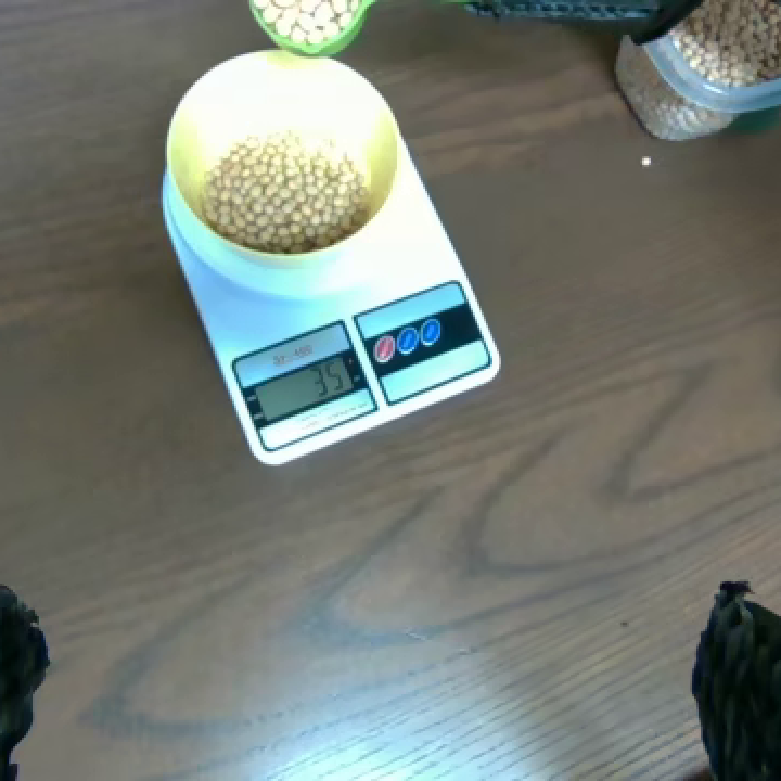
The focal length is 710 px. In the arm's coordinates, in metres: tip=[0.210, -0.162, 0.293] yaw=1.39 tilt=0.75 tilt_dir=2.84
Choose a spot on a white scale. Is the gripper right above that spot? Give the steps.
White scale: pixel (339, 356)
Spot straight below the gripper: (313, 611)
Offset right in the image: about 0.010 m
Offset up in the image: about 0.138 m
Image right, in the arm's axes = (cos(yaw), sin(yaw)) = (cos(1.39), sin(1.39)) = (0.180, 0.984)
Image up, in the arm's axes = (-sin(yaw), cos(yaw)) = (-0.984, 0.180)
Move = offset right * image right + offset up * image up = 0.010 * (0.180, 0.984) + 0.138 * (-0.984, 0.180) = (-0.134, 0.035) m
Goal = tip + move = (0.210, -0.162) + (-0.134, 0.035) = (0.076, -0.127) m
Distance to move = sqrt((-0.134)^2 + 0.035^2) = 0.138 m
Lined up (within 0.02 m)? 0.138 >= 0.02, so no
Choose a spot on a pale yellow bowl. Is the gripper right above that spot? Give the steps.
Pale yellow bowl: pixel (267, 94)
Spot straight below the gripper: (313, 611)
Offset right in the image: about -0.035 m
Offset up in the image: about 0.268 m
Image right, in the arm's axes = (cos(yaw), sin(yaw)) = (cos(1.39), sin(1.39)) = (0.180, 0.984)
Image up, in the arm's axes = (-sin(yaw), cos(yaw)) = (-0.984, 0.180)
Move = offset right * image right + offset up * image up = -0.035 * (0.180, 0.984) + 0.268 * (-0.984, 0.180) = (-0.270, 0.014) m
Goal = tip + move = (0.210, -0.162) + (-0.270, 0.014) = (-0.060, -0.148) m
Distance to move = sqrt((-0.270)^2 + 0.014^2) = 0.270 m
Lined up (within 0.02 m)? 0.270 >= 0.02, so no
